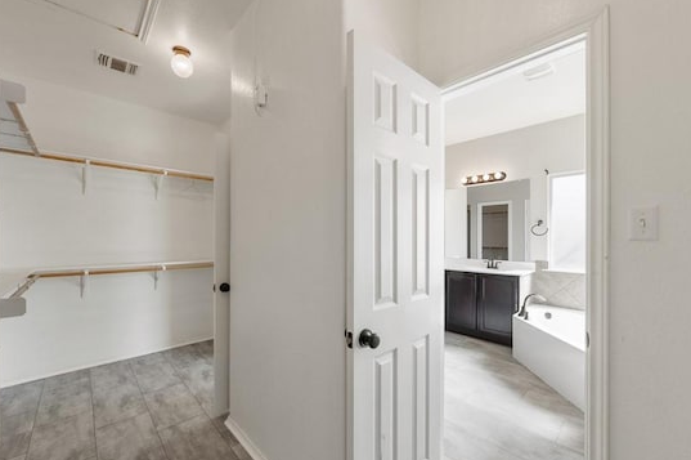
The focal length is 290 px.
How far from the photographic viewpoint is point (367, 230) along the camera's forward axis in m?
1.09

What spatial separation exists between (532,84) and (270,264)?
2.94 metres

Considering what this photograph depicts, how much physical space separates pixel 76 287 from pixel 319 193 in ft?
10.1

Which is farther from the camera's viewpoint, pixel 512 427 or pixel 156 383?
pixel 156 383

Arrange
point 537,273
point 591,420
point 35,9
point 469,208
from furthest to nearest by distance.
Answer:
1. point 469,208
2. point 537,273
3. point 35,9
4. point 591,420

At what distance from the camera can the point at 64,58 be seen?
94.5 inches

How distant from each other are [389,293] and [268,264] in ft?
2.47

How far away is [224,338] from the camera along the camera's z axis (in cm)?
216

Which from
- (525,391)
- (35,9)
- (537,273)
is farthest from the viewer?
(537,273)

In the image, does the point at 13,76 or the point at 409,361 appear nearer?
the point at 409,361

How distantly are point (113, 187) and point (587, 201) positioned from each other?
3902 millimetres

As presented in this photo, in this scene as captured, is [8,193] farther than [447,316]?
No

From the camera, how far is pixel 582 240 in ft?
11.7

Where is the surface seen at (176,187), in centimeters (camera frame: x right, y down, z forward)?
(-202, -49, 344)

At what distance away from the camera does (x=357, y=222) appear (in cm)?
105

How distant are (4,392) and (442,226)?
3818 mm

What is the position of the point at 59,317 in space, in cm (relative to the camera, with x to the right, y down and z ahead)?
(-277, 86, 270)

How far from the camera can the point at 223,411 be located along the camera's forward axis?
2100mm

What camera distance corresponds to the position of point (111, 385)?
247 cm

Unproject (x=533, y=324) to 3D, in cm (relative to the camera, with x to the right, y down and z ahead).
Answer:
(196, 99, 293)

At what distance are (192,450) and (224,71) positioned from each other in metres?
2.93

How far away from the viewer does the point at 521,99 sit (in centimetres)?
313

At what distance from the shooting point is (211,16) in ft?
6.49
